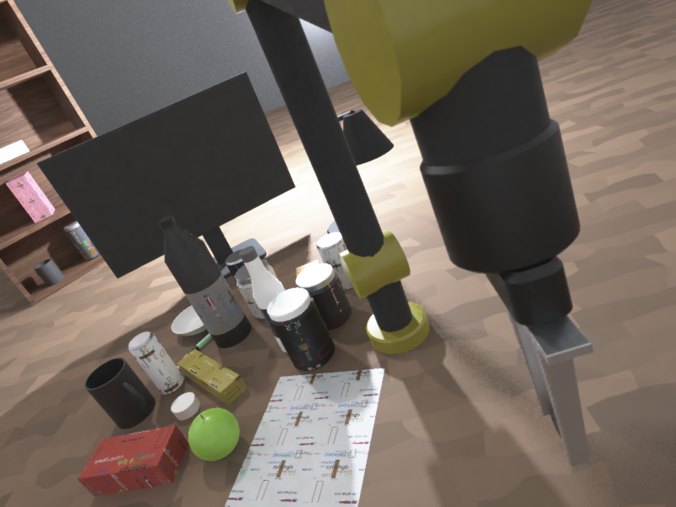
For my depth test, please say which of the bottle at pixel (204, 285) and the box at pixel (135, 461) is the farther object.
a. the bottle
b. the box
a.
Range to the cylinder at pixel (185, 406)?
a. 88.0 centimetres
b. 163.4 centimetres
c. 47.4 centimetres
a.
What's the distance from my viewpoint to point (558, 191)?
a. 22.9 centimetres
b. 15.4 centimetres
a.
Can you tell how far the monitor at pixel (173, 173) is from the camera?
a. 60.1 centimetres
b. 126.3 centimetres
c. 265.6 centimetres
b.
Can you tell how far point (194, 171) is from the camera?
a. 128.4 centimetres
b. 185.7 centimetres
a.
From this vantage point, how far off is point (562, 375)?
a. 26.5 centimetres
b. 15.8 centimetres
a.
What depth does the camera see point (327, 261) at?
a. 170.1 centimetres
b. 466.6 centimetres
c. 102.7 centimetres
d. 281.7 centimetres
c.
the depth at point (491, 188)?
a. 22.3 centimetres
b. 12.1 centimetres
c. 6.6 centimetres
a.
